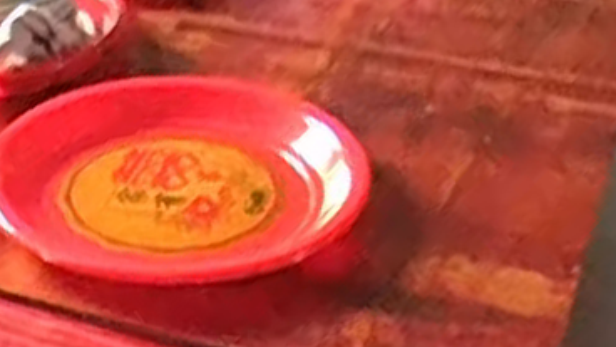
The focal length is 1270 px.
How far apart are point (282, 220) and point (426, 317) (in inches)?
4.97

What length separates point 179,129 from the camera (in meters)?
0.922

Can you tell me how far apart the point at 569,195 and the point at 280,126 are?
0.692 feet

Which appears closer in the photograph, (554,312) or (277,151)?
(554,312)

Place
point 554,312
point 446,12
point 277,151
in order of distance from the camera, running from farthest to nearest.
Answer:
point 446,12 → point 277,151 → point 554,312

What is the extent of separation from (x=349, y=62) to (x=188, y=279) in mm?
295

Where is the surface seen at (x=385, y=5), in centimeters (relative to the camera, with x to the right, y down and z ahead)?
(6.8, -14.9, 114.2)

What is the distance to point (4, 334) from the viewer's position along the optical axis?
0.740 meters

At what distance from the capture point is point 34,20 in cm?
98.5

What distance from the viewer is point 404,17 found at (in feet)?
3.701

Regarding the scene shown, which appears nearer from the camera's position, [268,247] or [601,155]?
[268,247]

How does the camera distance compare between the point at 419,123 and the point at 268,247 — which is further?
the point at 419,123

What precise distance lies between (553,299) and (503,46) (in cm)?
38.5

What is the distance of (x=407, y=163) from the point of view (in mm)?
943

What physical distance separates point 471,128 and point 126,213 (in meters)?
0.267

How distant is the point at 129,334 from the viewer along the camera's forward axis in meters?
0.737

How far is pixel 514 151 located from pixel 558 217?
0.266 ft

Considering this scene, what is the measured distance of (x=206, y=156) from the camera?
0.900m

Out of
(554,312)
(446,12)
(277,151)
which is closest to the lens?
(554,312)

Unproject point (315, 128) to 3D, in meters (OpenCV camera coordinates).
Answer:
(0.005, -0.032, 0.908)

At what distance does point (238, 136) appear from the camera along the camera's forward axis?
0.917 meters

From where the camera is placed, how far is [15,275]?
783mm

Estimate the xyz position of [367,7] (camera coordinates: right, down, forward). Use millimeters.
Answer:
(53, -150, 1162)
